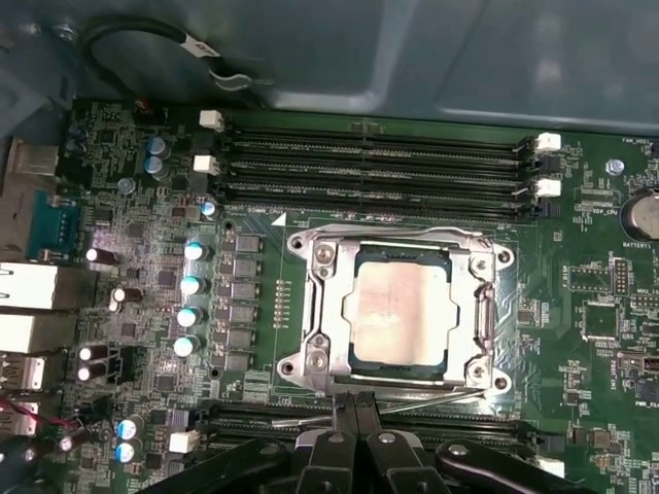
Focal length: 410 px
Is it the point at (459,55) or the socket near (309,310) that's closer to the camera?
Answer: point at (459,55)
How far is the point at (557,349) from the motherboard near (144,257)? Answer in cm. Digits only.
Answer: 19.1
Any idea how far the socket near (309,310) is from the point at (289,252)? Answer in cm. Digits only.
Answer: 2.8
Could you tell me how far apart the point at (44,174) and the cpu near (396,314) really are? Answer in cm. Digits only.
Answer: 15.6
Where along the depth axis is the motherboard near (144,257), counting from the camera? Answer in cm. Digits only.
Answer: 18.5
